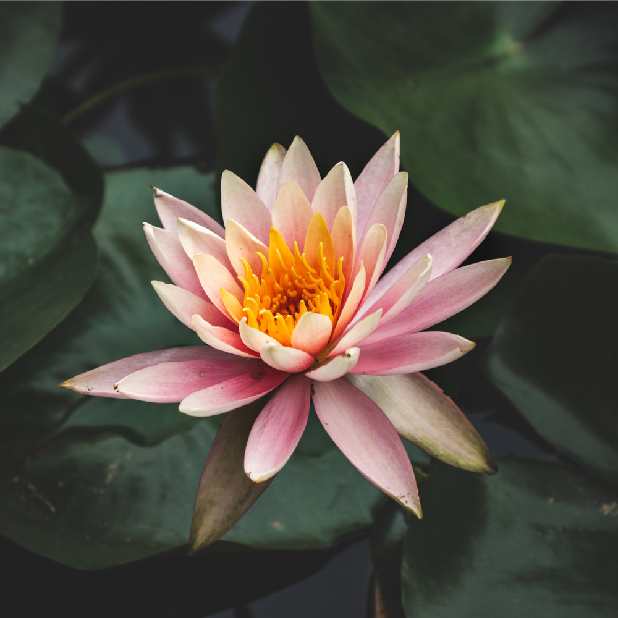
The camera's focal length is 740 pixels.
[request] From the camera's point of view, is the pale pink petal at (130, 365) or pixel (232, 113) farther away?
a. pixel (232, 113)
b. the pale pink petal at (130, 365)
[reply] a
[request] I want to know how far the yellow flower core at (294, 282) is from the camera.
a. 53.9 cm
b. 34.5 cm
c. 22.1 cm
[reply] c
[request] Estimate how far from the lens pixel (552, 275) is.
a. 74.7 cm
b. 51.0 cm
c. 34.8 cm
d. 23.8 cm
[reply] d
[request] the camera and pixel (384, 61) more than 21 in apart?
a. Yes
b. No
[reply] b
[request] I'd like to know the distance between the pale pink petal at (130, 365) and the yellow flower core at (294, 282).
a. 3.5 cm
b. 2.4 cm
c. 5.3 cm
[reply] c
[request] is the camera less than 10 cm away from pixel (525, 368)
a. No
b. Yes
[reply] a
